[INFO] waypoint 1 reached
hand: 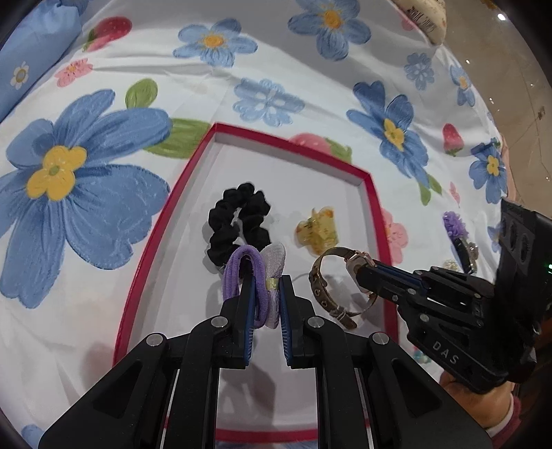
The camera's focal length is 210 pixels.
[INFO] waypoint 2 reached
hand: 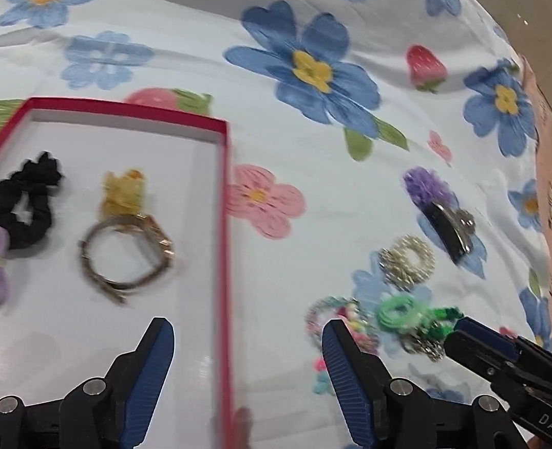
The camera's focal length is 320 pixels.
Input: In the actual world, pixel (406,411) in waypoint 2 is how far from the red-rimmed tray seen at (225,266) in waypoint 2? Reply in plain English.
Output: The distance from pixel (406,411) in waypoint 2 to the red-rimmed tray seen at (225,266) in waypoint 2 is 155 mm.
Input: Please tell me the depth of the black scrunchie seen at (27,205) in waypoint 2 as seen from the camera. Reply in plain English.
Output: The depth of the black scrunchie seen at (27,205) in waypoint 2 is 179 mm.
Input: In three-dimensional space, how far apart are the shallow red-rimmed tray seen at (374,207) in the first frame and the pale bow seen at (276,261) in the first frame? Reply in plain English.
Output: The pale bow seen at (276,261) in the first frame lies at a distance from the shallow red-rimmed tray seen at (374,207) in the first frame of about 172 mm.
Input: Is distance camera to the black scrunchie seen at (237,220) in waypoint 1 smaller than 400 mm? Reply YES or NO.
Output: YES
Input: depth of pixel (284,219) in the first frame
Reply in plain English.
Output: Pixel (284,219) in the first frame sits 210 mm from the camera.
